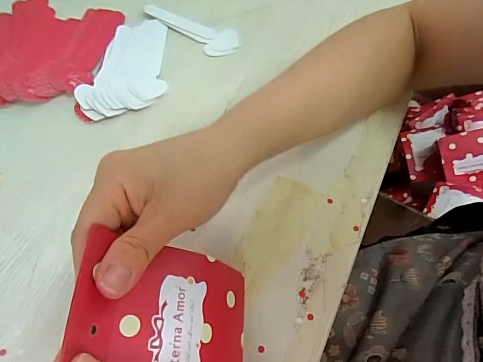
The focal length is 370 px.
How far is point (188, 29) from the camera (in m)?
0.412
